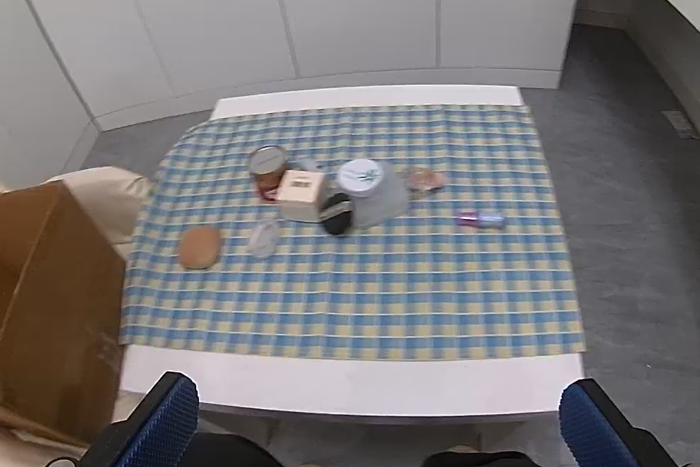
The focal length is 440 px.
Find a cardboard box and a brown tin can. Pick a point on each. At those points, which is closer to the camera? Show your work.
Cardboard box: at (15, 301), depth ≈ 32.8 cm
Brown tin can: at (266, 160), depth ≈ 55.7 cm
Compare the depths: 32.8 < 55.7
Closer to the camera: cardboard box
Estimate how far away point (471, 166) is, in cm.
59.9
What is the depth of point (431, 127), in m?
0.649
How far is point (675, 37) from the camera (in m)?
1.288
